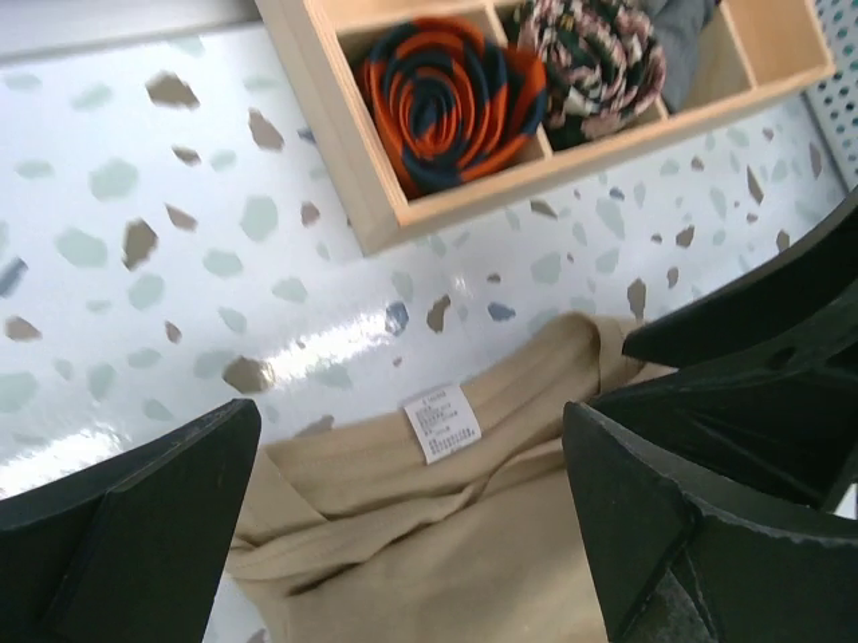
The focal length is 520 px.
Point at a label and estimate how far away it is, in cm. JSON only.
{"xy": [443, 415], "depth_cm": 25.0}
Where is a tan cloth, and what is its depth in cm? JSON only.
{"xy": [365, 543], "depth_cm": 21.0}
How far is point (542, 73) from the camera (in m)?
0.21
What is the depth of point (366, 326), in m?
0.24
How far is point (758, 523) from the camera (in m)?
0.07
